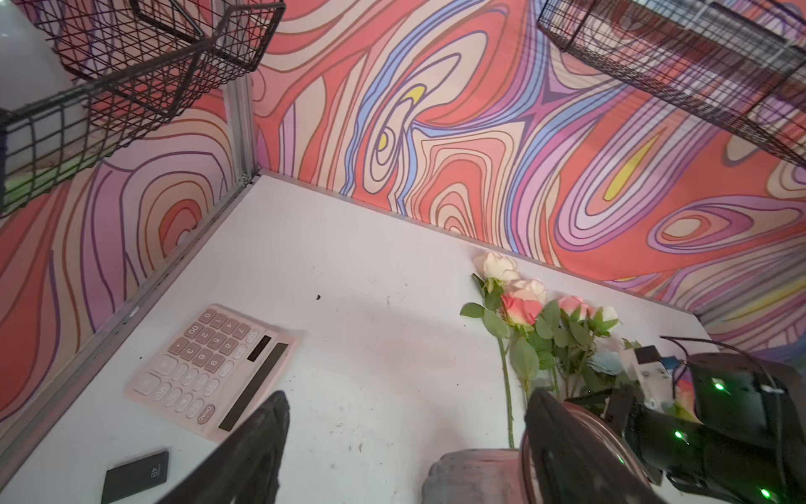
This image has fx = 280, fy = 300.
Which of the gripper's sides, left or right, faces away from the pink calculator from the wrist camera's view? Right.
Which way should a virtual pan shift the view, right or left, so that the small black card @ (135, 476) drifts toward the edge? Right.
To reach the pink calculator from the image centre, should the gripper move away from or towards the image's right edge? Away from.
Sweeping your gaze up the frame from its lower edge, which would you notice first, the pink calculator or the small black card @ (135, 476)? The small black card.
